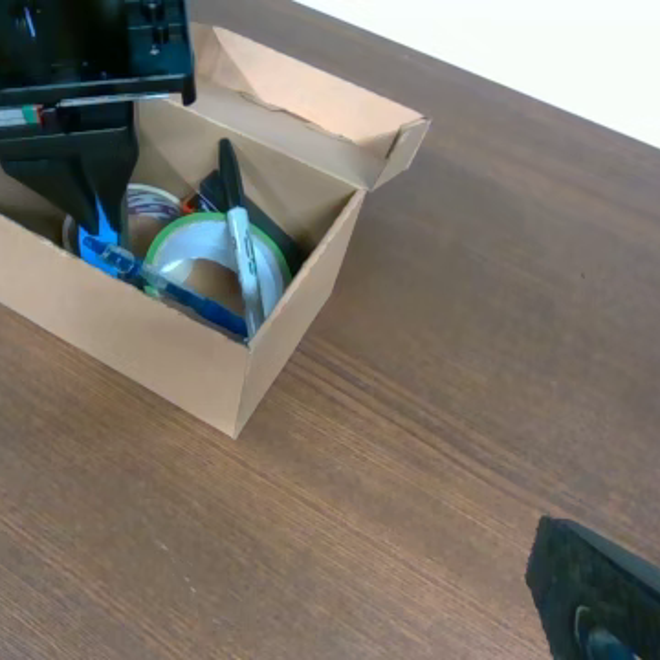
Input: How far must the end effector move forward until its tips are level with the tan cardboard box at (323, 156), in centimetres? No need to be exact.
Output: The approach-axis offset between the TCP and the tan cardboard box is 32 centimetres.
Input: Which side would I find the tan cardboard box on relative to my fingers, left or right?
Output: Measured against the claw, the tan cardboard box lies right.
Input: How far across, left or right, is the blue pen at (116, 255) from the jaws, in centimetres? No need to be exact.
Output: The left/right displacement of the blue pen at (116, 255) relative to the tool tip is 8 centimetres to the left.
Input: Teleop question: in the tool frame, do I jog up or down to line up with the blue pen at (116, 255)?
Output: To aim directly at the blue pen at (116, 255), the end effector must shift, in its own frame, down.
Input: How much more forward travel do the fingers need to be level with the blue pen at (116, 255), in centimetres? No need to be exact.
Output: The forward offset of the blue pen at (116, 255) from the gripper's fingertips along the gripper's pointing direction is 24 centimetres.
